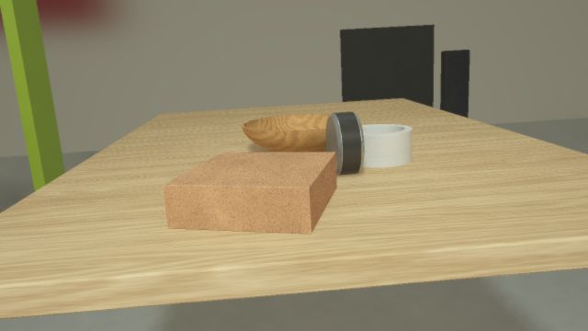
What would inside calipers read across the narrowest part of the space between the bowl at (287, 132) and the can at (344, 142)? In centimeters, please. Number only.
3.5
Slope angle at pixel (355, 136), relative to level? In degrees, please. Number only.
68
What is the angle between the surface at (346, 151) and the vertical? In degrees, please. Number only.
3
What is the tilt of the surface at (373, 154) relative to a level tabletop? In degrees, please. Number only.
90
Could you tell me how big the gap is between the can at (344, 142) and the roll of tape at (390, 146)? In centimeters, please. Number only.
0.8
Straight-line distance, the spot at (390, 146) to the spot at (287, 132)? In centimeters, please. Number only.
15.5
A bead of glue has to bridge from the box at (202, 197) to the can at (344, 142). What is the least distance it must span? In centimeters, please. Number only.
2.8
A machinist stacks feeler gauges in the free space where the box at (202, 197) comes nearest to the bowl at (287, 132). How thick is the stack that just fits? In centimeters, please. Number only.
12.3
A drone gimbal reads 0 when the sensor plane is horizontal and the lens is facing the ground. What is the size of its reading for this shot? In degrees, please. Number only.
77
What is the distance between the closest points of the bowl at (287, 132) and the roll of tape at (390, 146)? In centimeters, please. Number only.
0.6
